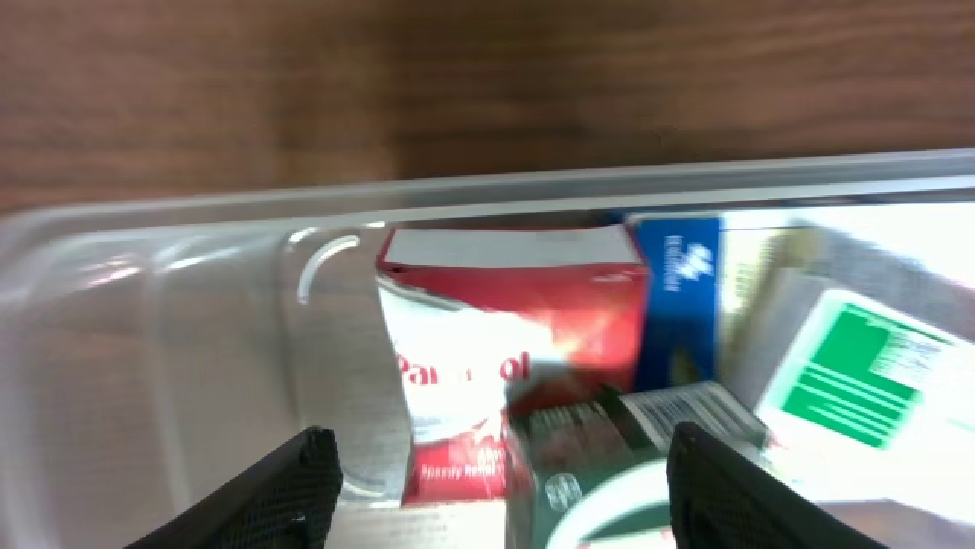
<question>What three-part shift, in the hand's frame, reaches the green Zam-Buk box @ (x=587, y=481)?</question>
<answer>Right: 2.3 centimeters, down: 2.0 centimeters and forward: 1.0 centimeters.</answer>
